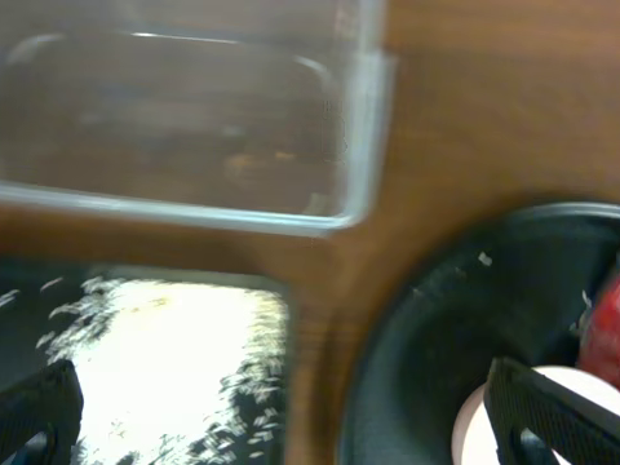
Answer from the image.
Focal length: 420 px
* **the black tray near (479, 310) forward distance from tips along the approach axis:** 18.5 centimetres
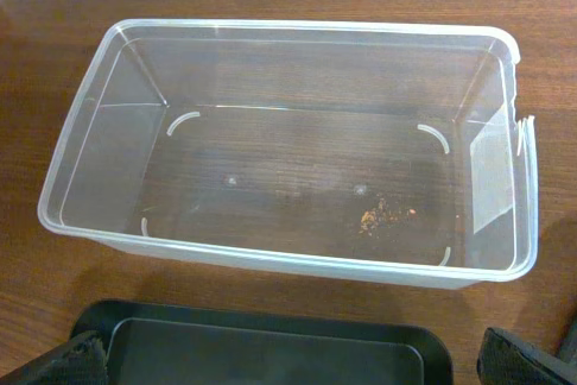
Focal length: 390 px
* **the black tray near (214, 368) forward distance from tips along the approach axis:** 14.4 centimetres
